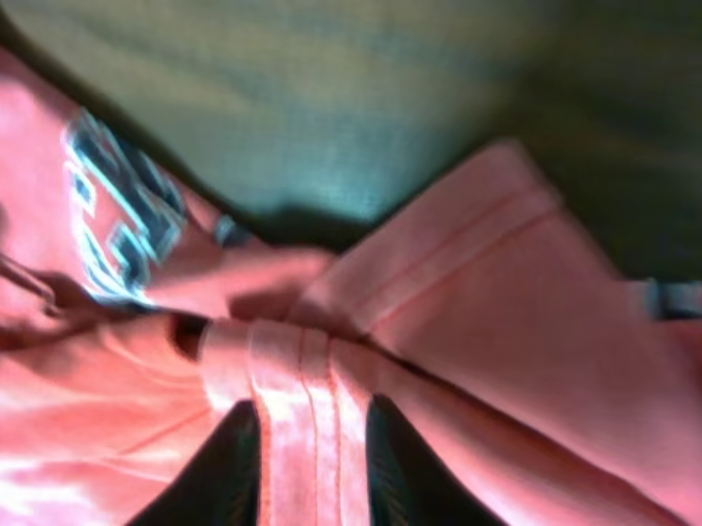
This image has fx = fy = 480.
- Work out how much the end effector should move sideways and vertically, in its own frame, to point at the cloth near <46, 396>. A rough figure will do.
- left by 0.09 meters, down by 0.04 meters
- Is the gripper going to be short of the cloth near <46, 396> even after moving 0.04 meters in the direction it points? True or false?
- true
